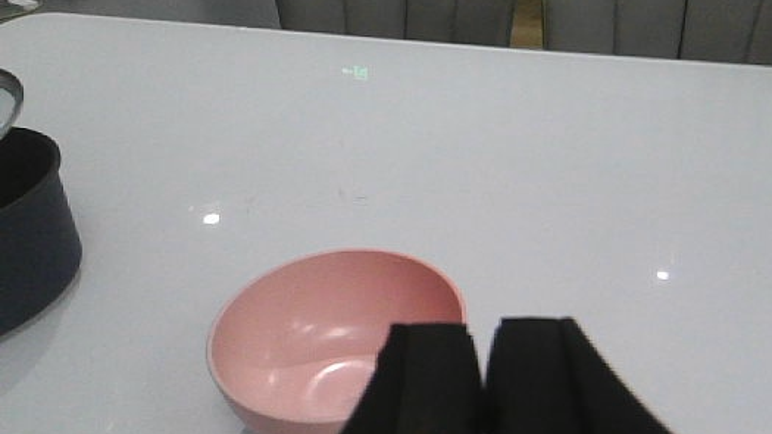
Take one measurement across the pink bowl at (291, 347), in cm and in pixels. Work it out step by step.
Real span ≈ 13.1 cm
Opposite edges: (237, 414), (405, 256)
Span in the image = √((405 − 237)² + (414 − 256)²) = 231 px
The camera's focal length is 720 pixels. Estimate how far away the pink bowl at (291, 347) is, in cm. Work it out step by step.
Distance = focal length × real span / span in the image = 720 × 13.1 / 231 = 40.8 cm
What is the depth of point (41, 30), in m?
1.007
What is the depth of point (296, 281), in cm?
42.7
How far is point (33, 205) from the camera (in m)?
0.445
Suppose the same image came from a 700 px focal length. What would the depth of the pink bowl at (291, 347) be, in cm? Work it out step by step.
Distance = focal length × real span / span in the image = 700 × 13.1 / 231 = 39.7 cm
